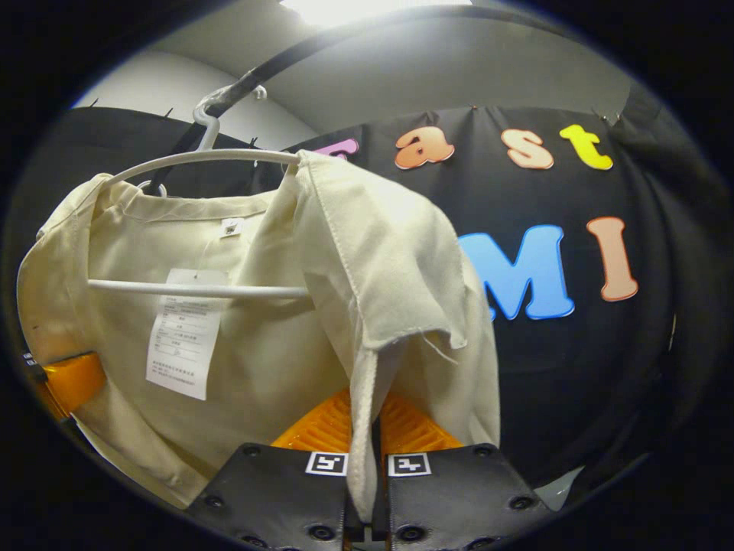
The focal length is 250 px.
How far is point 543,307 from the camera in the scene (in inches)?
21.71

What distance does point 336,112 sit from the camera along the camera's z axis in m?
1.809

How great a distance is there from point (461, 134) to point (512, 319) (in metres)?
0.775

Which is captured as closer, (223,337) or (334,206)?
(334,206)

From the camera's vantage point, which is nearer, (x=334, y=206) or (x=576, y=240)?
(x=334, y=206)

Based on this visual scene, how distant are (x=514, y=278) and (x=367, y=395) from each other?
66.9 centimetres

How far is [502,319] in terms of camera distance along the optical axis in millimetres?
600

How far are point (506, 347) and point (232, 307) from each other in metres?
0.684

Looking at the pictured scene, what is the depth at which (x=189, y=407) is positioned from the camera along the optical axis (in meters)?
0.100

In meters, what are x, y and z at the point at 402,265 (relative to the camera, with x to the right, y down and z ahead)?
(0.013, -0.004, 0.088)

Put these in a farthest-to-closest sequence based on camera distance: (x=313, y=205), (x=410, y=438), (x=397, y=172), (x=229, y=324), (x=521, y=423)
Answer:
(x=397, y=172)
(x=521, y=423)
(x=229, y=324)
(x=313, y=205)
(x=410, y=438)

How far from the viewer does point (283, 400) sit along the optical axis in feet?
0.412

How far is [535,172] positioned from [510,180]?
0.109 meters

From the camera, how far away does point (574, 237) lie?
527 millimetres

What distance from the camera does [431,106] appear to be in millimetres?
1596

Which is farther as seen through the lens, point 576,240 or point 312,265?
point 576,240

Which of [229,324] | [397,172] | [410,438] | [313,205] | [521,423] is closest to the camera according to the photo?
[410,438]

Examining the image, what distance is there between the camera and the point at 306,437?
0.077 metres

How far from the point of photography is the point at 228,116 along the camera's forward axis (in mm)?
1268

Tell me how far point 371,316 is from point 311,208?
0.212 feet

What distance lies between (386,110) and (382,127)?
1267 millimetres

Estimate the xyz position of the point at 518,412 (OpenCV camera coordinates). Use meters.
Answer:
(0.457, 0.467, 0.523)

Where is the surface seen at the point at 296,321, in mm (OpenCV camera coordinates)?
(-41, 30, 136)
